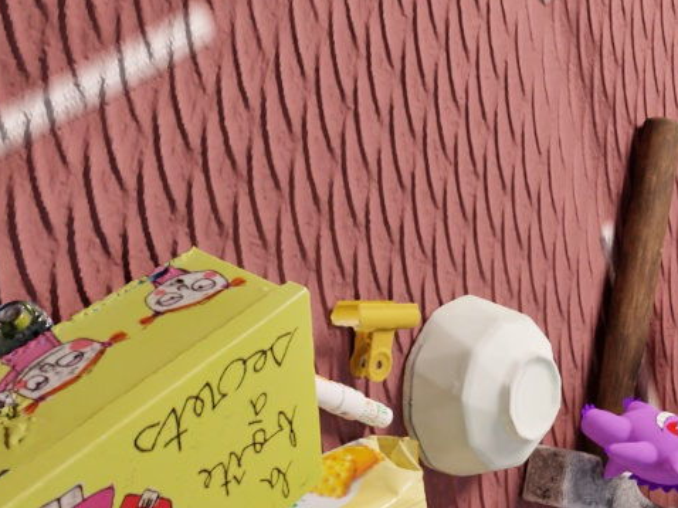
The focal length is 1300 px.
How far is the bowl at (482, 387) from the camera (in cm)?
82.3
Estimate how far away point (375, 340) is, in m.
0.734
